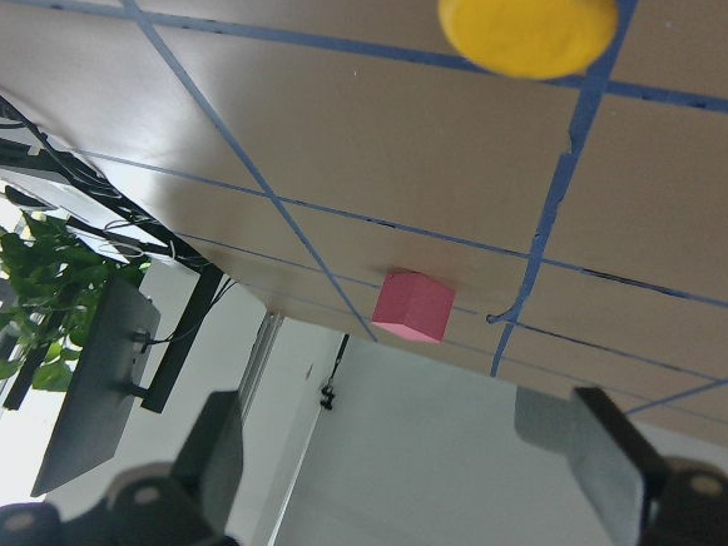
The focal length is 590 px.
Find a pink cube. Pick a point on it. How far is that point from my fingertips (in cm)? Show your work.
Where the fingertips would meet: at (405, 385), depth ~ 15.9 cm
Pink cube: at (412, 308), depth ~ 60.3 cm
Ahead = object depth - fingertip depth = 60.3 - 15.9 = 44.4 cm
Right of the fingertips ~ 3.9 cm
Down from the fingertips ~ 2.9 cm
Straight-line distance = sqrt(ahead**2 + right**2 + down**2) = sqrt(44.4**2 + 3.9**2 + 2.9**2) = 44.7 cm
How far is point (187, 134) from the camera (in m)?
0.45
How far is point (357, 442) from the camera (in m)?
2.37
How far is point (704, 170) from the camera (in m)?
0.29
